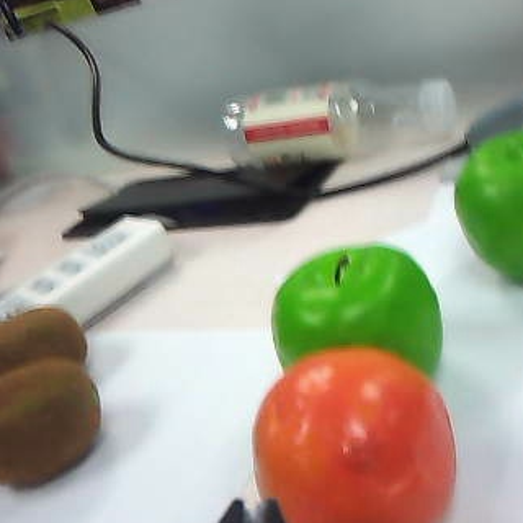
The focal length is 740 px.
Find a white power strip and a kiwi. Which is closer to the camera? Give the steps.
White power strip: at (103, 270), depth: about 53.3 cm
Kiwi: at (30, 422), depth: about 37.6 cm
Depths: 37.6 < 53.3
Answer: kiwi
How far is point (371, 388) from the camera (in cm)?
25.9
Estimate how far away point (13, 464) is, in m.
0.378
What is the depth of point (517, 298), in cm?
39.6
